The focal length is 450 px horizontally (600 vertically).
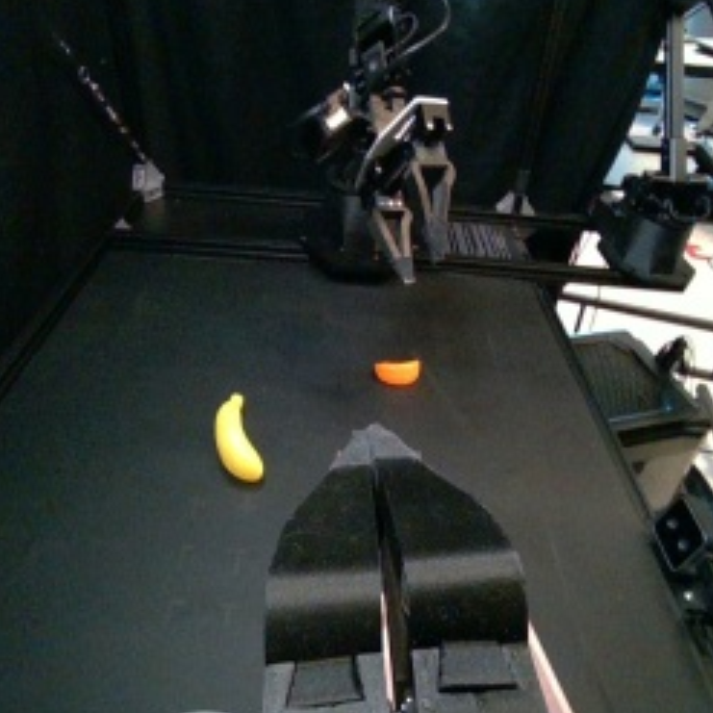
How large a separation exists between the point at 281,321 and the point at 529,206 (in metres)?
0.653

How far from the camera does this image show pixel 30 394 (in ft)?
1.862

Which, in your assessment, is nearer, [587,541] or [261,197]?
[587,541]

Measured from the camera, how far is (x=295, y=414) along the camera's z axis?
55.8cm

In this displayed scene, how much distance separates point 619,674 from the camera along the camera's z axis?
0.378 metres

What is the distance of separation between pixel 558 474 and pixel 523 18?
70.1 centimetres

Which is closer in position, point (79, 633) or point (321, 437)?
point (79, 633)

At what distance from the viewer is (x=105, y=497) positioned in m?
0.468

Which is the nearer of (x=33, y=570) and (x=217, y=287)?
(x=33, y=570)

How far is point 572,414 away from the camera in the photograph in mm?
583

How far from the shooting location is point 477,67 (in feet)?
2.938

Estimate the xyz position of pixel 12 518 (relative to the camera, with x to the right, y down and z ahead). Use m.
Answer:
(-0.347, 0.122, 0.451)

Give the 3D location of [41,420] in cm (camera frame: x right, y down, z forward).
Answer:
(-38.0, 5.7, 53.9)

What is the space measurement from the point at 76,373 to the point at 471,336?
0.555m

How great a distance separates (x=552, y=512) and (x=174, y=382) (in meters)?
0.471

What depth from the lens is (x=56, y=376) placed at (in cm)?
59.0

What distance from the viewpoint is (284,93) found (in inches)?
36.83

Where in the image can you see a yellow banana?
(241,437)
